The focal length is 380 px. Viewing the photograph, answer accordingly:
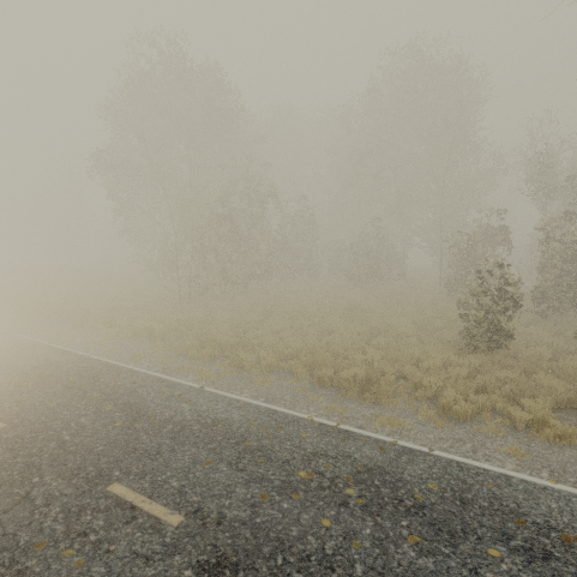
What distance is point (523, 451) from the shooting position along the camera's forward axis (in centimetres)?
687

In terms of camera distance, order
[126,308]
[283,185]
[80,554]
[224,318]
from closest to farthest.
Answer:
[80,554], [224,318], [126,308], [283,185]

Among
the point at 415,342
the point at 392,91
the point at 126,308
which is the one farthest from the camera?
the point at 392,91

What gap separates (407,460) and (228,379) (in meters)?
5.69

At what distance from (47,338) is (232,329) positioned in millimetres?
6882

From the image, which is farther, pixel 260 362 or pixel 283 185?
pixel 283 185

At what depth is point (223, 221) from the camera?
20.4 meters

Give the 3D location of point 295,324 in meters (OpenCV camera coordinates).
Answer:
(0.33, 1.53, 15.84)

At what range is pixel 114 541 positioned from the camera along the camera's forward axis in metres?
4.76

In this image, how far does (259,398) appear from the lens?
9333mm

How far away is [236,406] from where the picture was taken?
8649 millimetres

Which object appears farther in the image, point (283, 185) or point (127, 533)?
point (283, 185)

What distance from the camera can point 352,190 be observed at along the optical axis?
34.1m

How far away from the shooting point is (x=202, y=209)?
21.0 m

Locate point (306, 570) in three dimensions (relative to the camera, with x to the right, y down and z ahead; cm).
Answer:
(21, 327, 421)

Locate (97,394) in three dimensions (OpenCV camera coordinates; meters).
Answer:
(-4.52, 2.54, 9.26)

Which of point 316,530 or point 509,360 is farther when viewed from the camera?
point 509,360

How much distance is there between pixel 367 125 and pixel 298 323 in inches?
860

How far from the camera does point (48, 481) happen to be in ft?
19.7

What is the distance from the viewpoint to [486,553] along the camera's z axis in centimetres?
435
